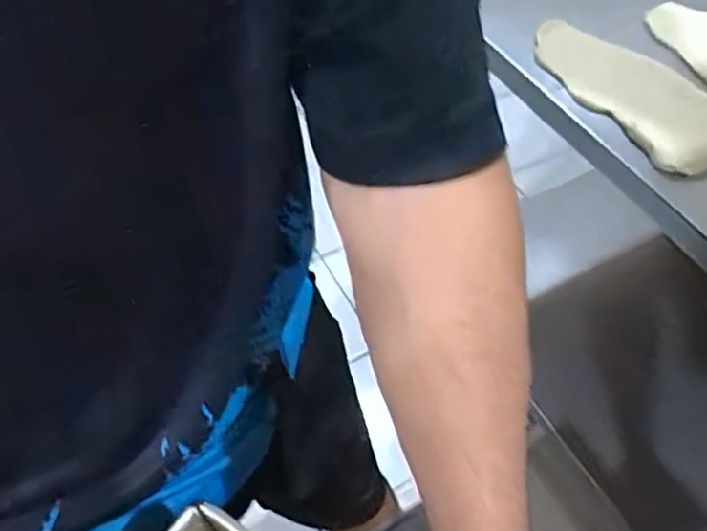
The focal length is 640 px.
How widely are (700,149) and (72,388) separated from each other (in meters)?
0.636

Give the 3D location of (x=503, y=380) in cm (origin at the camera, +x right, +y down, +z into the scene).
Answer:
(6.7, 5.1, 28.2)

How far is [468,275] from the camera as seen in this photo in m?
0.275

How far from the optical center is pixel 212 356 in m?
0.351

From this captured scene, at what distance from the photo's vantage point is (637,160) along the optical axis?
673 mm

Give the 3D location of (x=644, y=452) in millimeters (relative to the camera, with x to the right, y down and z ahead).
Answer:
(480, 306, 1029)

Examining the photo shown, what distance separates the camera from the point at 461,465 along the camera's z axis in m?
0.285

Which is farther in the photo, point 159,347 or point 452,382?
point 159,347

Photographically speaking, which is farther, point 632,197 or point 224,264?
point 632,197

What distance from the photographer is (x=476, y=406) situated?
27.8 centimetres

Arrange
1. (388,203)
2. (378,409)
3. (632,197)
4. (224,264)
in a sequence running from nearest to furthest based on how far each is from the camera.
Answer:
(388,203), (224,264), (632,197), (378,409)

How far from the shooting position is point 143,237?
0.992ft

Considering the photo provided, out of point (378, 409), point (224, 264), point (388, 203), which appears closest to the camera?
point (388, 203)

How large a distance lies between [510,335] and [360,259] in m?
0.078

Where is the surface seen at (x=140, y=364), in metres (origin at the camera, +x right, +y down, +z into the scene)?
(-0.110, 0.051, 0.342)

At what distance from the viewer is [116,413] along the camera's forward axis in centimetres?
35.5

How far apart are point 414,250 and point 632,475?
0.931 metres

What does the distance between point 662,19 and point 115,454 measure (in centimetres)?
79.6

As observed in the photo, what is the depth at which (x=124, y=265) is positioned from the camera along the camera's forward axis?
30.6 centimetres

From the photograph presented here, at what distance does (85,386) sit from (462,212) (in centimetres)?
21.2

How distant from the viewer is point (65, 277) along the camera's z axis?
0.983ft

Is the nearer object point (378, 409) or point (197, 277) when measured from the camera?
point (197, 277)
